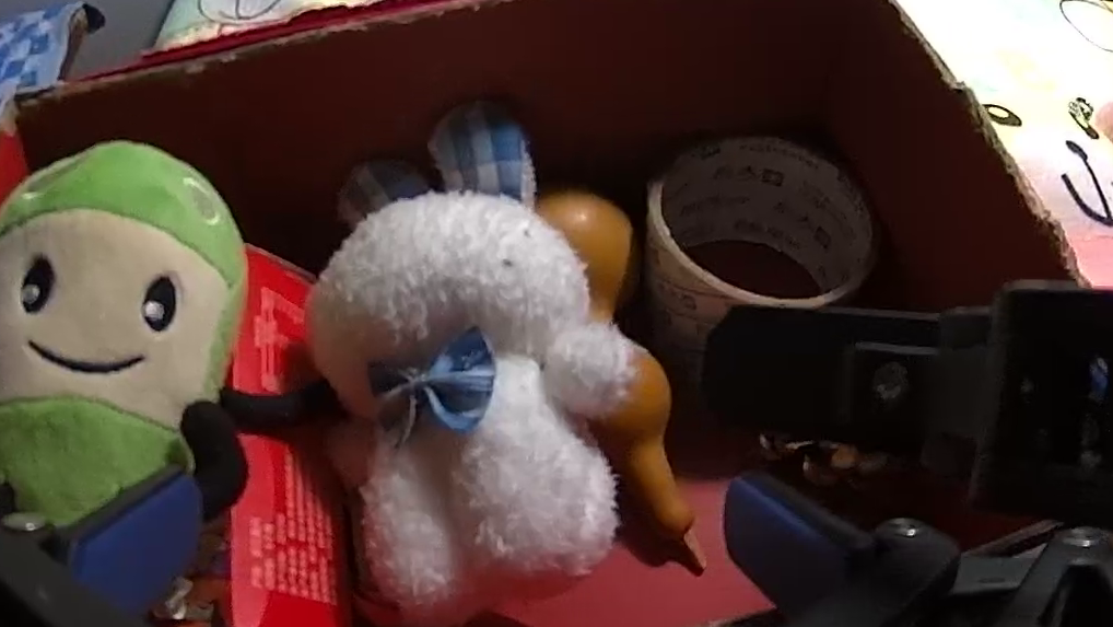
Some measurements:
<question>is the white rabbit plush at <466, 359> thinner than 0.2 m across
Yes or no?</question>
<answer>Yes</answer>
<question>Please tell me the depth of the cardboard box at <611, 67> as seen from the camera.</question>
<answer>About 0.258 m</answer>
<question>At what distance from the camera does the white rabbit plush at <466, 359> appear?</question>
<answer>About 0.204 m</answer>
